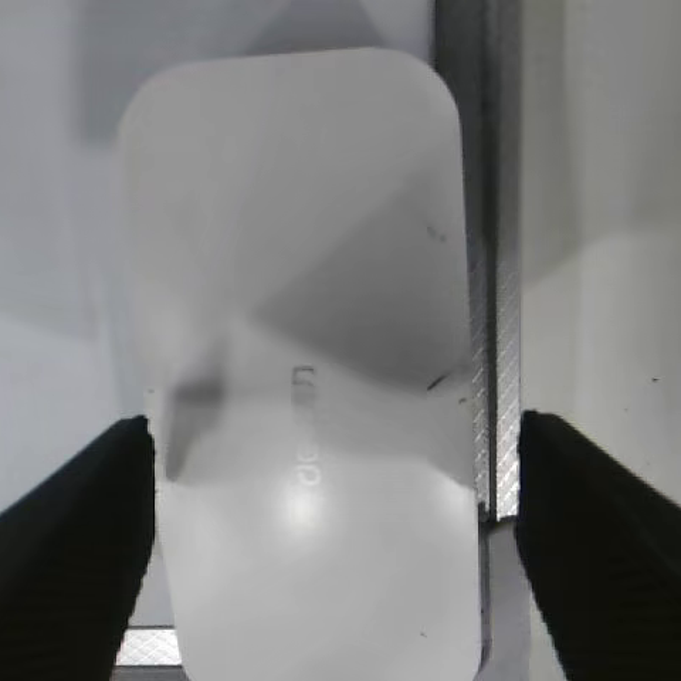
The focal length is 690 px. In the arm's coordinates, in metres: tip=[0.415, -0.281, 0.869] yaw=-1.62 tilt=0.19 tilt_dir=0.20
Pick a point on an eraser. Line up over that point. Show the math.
Eraser: pixel (309, 355)
Spot straight below the gripper: (333, 445)
Error right in the picture ≈ -0.005 m
Error up in the picture ≈ 0.017 m
Picture right, in the arm's axes = (cos(yaw), sin(yaw)) = (cos(-1.62), sin(-1.62)) = (-0.049, -0.999)
Picture up, in the arm's axes = (-sin(yaw), cos(yaw)) = (0.999, -0.049)
Move = error right × picture right + error up × picture up = -0.005 × (-0.049, -0.999) + 0.017 × (0.999, -0.049) = (0.017, 0.004) m
New position = tip + move = (0.415, -0.281) + (0.017, 0.004) = (0.432, -0.277) m
Distance to move = √(0.017² + 0.004²) = 0.017 m
Already lined up (within 0.02 m)? 0.017 < 0.02, so yes
